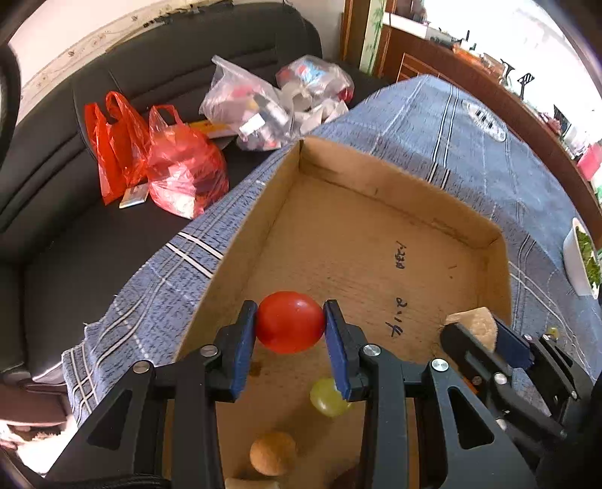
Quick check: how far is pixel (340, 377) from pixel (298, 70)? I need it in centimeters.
roughly 85.4 centimetres
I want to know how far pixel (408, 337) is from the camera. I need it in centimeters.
roughly 13.6 centimetres
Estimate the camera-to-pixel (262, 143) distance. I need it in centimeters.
roughly 62.1 centimetres
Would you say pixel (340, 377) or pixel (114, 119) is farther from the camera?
pixel (114, 119)
